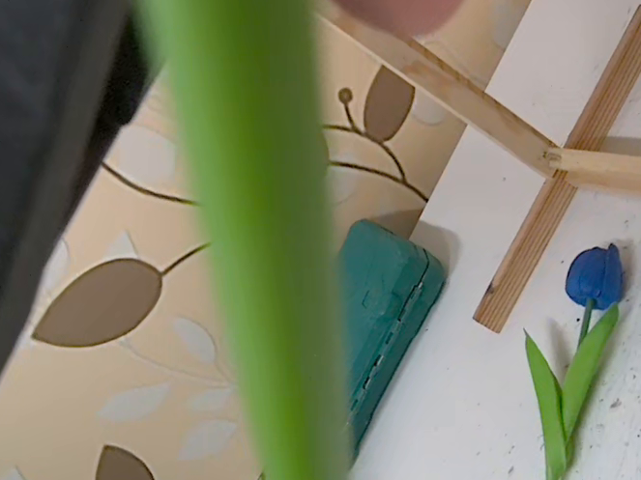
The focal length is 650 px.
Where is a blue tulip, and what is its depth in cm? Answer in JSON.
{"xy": [593, 284], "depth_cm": 43.1}
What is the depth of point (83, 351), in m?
0.754
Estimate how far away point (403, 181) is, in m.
0.798
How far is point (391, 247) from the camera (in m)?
0.661
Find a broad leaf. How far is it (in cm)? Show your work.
Location: (586, 364)
Opposite edges: (562, 428), (603, 313)
Size in pixels = sqrt((603 - 562)**2 + (428 - 313)**2) = 122 px
True size ~ 7.5 cm
Distance from the camera = focal length * true size / size in pixels = 650 * 7.5 / 122 = 40.0 cm
